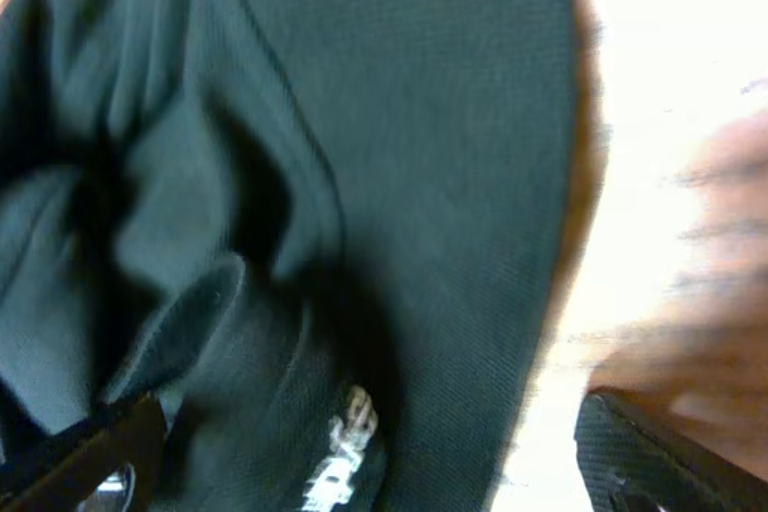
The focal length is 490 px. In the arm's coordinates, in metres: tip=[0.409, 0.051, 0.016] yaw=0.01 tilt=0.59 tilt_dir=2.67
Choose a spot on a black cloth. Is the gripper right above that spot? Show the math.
Black cloth: at (249, 213)
Where the gripper would land: (413, 379)
Gap right in the picture ≈ -0.039 m
Gap up in the picture ≈ 0.037 m
Picture right, in the arm's axes = (cos(yaw), sin(yaw)) = (cos(0.01), sin(0.01)) = (1.000, 0.010)
Picture up, in the arm's axes = (-sin(yaw), cos(yaw)) = (-0.010, 1.000)
Move = gap right * picture right + gap up * picture up = -0.039 * (1.000, 0.010) + 0.037 * (-0.010, 1.000) = (-0.039, 0.037) m
Goal = tip + move = (0.409, 0.051) + (-0.039, 0.037) = (0.370, 0.088) m
Length of the move = sqrt((-0.039)^2 + 0.037^2) = 0.054 m
Lined up (within 0.02 m)? 0.054 >= 0.02, so no
